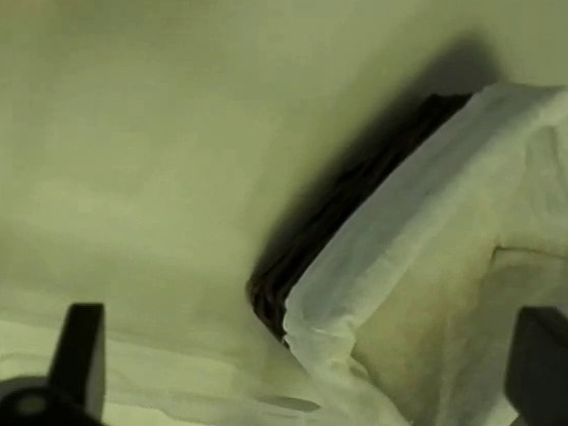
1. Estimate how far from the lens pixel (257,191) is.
41.8 cm
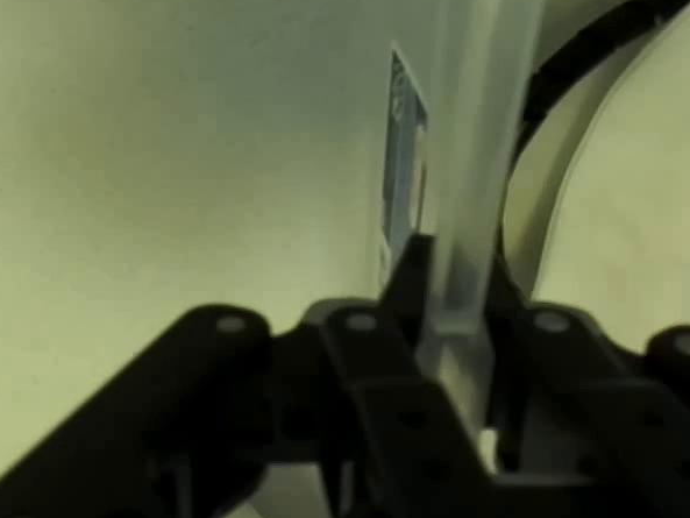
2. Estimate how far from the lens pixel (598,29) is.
22.4 cm
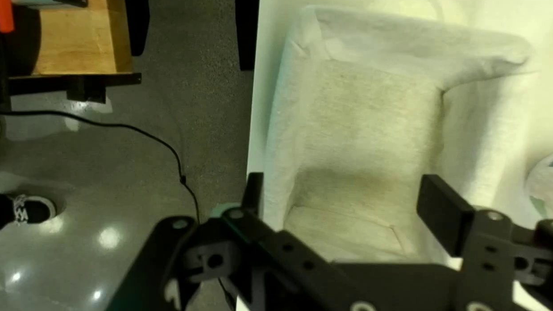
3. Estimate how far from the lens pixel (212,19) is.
113.9 cm
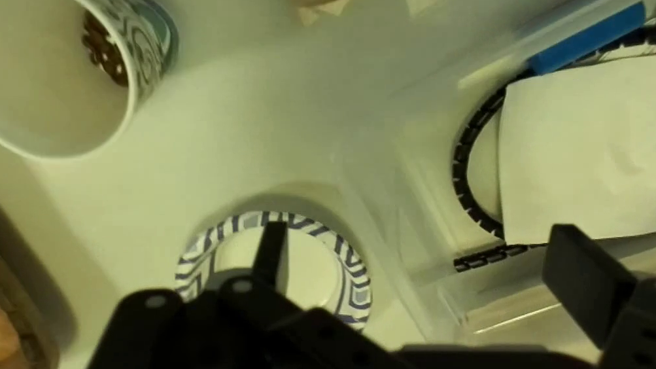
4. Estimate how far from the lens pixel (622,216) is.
34.1 cm
